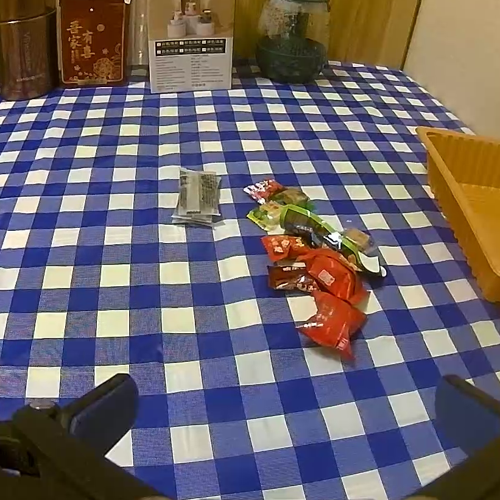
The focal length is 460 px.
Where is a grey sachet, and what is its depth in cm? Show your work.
Pixel: (197, 197)
Edge pixels: (179, 191), (217, 193)
Size in pixels = √((217 - 179)² + (193 - 191)²) = 38 px
Physical size ≈ 4.0 cm
Depth = focal length × physical size / size in pixels = 460 × 4.0 / 38 = 48.4 cm
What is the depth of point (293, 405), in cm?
32.4
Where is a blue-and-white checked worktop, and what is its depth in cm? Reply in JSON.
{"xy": [56, 273], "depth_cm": 38.3}
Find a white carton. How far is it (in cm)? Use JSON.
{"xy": [192, 32], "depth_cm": 61.8}
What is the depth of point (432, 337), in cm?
38.8
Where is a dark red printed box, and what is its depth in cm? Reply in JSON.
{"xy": [93, 38], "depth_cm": 60.5}
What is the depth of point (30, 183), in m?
0.468
